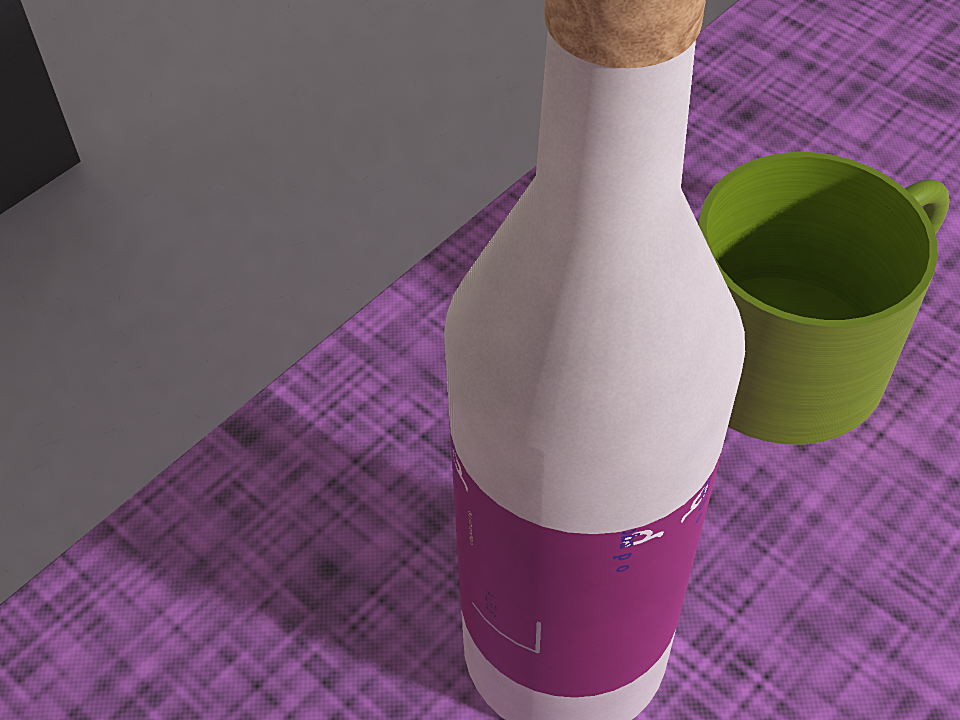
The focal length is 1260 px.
- pixel (654, 669) depth estimate (centimeters): 42.5
- sensor-to-pixel (60, 217) distance (centimeters): 178.1
- the mug @ (823, 269) observed depth (centimeters): 55.3
- pixel (876, 36) distance to camera (centimeters): 67.1
- pixel (868, 201) range from camera (centimeters): 51.1
- dist the mug @ (823, 269) to pixel (542, 174) (centimeters): 31.8
- pixel (876, 36) to pixel (634, 395) straight line (centimeters): 45.9
